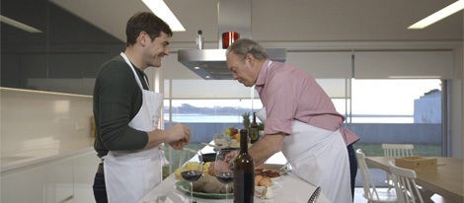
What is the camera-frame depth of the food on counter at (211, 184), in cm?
127.6
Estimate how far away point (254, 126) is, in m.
3.127
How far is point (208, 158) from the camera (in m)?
2.047
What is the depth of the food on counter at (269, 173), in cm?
162.6
